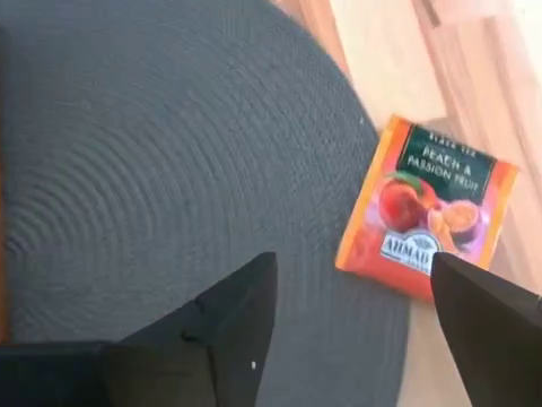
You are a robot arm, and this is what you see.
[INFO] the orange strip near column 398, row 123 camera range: 0.17m
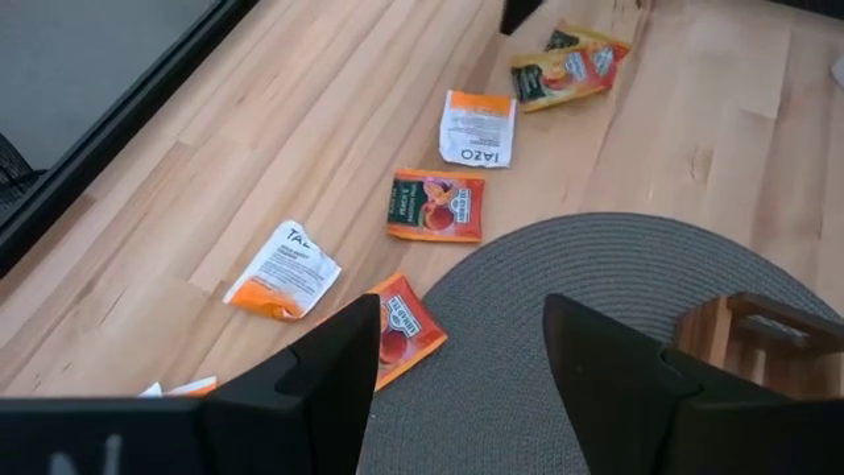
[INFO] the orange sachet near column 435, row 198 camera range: 0.35m
